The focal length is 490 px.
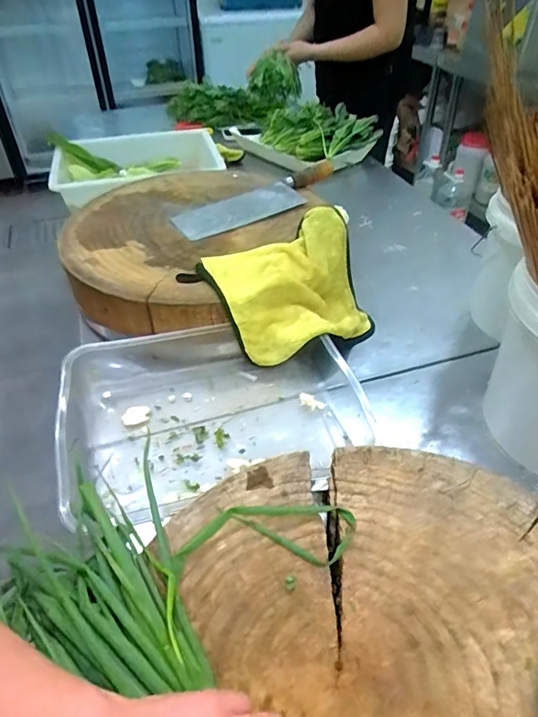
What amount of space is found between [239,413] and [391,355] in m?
0.241

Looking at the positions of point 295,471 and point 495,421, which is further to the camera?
point 495,421

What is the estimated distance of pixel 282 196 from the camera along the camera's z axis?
0.813m

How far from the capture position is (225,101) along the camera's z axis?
132.1cm

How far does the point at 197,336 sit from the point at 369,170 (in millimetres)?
760

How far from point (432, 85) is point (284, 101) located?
110.2 centimetres

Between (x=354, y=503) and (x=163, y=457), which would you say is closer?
(x=354, y=503)

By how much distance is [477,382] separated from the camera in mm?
671

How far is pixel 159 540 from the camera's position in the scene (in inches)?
15.91

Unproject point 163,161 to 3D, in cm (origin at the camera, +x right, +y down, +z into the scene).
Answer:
(-23.8, -44.6, 110.1)

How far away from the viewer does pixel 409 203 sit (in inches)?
39.62

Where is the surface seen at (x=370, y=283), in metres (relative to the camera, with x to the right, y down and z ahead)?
(0.176, -0.131, 0.845)

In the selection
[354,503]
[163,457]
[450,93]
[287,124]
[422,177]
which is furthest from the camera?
[422,177]

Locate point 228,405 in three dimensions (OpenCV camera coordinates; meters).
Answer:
(-0.053, 0.062, 0.641)

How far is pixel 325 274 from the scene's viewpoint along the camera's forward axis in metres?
0.688

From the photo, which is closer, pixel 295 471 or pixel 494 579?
pixel 494 579

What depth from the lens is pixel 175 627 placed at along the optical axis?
333mm

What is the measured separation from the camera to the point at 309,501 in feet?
1.408

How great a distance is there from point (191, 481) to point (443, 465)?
27.2cm

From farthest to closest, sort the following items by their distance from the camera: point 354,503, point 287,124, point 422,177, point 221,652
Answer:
point 422,177 > point 287,124 > point 354,503 > point 221,652

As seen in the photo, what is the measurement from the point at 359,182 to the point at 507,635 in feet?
3.477

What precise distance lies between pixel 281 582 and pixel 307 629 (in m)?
0.038

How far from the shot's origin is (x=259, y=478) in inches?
17.53
